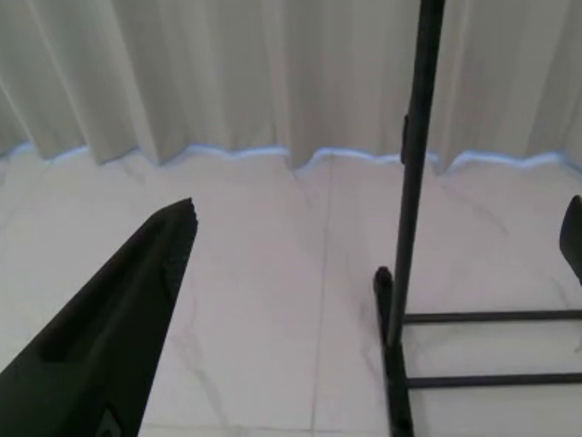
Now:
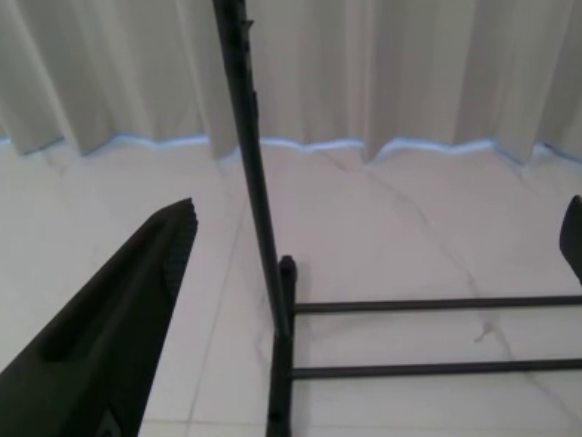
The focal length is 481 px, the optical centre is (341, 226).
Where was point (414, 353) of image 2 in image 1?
[519, 363]
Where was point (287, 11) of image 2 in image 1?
[376, 26]
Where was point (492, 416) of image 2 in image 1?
out of view
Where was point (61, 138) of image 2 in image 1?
[136, 148]
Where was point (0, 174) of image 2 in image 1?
[80, 182]
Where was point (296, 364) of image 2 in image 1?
[408, 374]
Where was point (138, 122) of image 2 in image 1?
[214, 132]
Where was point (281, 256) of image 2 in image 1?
[378, 267]
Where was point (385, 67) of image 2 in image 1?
[467, 82]
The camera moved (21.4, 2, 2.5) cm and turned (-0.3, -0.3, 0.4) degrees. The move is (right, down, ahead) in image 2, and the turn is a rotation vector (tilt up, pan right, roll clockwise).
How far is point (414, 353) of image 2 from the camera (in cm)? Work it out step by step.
Same point in image 1: (519, 363)
Lens distortion: small
Corrected for the turn = (519, 363) rotated by (0.3, 0.3, -0.4) degrees = (523, 359)
Disparity in x = 523 - 414 = 109 px
Pixels from centre = 523 - 341 = 182 px
Depth = (focal length * move right - pixels from centre * move ahead) / disparity = (481 * 21.4 - 182 * 2.5) / 109 = (10293.4 - 455) / 109 = 9838.4 / 109 = 90.3 cm
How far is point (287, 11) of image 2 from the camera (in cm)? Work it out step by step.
Same point in image 1: (376, 26)
Lens distortion: small
Corrected for the turn = (376, 26) rotated by (0.3, 0.3, -0.4) degrees = (377, 23)
Disparity in x = 377 - 287 = 90 px
Pixels from centre = 377 - 341 = 36 px
Depth = (focal length * move right - pixels from centre * move ahead) / disparity = (481 * 21.4 - 36 * 2.5) / 90 = (10293.4 - 90) / 90 = 10203.4 / 90 = 113.4 cm
